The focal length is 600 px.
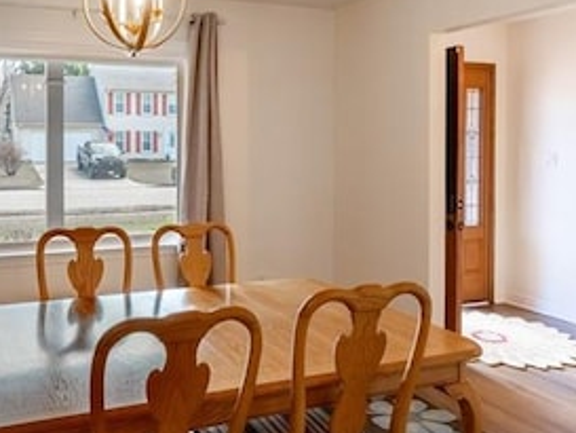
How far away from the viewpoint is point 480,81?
221 inches

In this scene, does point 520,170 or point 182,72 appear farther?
point 520,170

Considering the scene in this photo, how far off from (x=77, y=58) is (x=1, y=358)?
8.16 ft

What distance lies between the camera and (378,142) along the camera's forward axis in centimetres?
432

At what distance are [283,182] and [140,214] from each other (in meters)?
1.12

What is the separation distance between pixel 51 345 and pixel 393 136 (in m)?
2.85

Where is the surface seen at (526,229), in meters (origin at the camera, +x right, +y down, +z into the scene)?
(2.00, 0.07, 5.71)

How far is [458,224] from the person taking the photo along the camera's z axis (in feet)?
12.9

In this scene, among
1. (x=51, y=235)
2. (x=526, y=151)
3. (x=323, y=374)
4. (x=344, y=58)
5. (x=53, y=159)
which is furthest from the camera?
(x=526, y=151)

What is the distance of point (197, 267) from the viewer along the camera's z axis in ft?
9.53

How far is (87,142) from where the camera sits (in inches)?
154

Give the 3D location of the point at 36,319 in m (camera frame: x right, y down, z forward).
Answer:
(-0.96, 0.39, 2.20)

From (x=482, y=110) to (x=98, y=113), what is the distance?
3.49 m

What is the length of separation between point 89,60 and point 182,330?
116 inches

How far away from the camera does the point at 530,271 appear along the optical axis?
5.70m

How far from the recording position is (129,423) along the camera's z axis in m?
1.56

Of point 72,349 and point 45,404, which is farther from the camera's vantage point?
point 72,349

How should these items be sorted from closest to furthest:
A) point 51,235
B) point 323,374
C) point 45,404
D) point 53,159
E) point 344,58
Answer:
point 45,404
point 323,374
point 51,235
point 53,159
point 344,58

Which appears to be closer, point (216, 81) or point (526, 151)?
point (216, 81)

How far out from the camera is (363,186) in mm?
4493

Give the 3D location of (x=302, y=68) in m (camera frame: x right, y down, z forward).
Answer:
(0.09, -1.14, 4.58)

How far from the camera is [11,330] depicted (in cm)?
205

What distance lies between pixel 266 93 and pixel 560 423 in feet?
8.66
